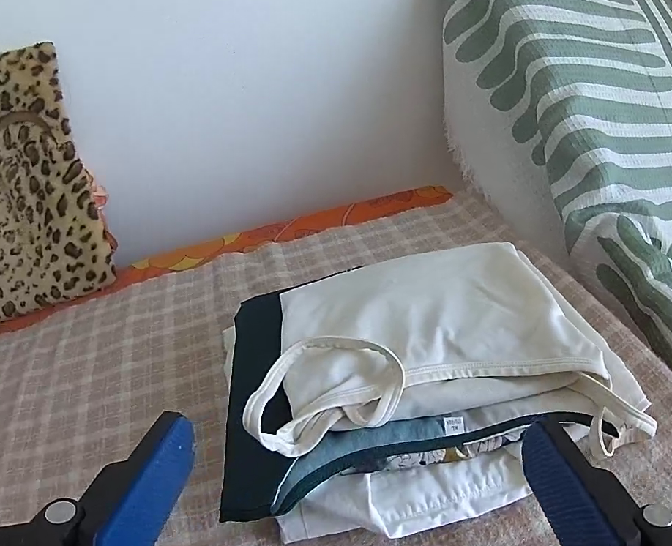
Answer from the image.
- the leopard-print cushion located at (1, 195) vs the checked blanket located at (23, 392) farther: the leopard-print cushion
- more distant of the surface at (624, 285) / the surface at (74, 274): the surface at (74, 274)
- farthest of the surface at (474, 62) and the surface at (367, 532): the surface at (474, 62)
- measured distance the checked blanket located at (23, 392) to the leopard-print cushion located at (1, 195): 27.9 centimeters
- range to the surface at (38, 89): 44.3 centimeters
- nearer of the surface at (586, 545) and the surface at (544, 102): the surface at (586, 545)
